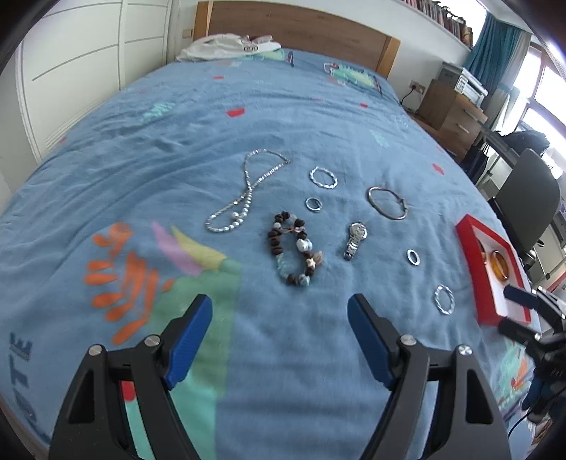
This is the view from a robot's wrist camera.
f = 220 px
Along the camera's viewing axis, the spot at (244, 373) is 14.7cm out.
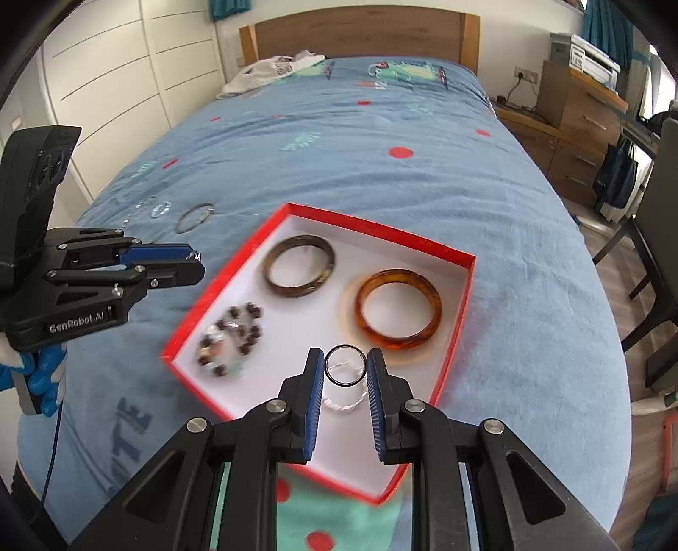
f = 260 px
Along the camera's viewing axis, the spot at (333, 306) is 23.5cm out.
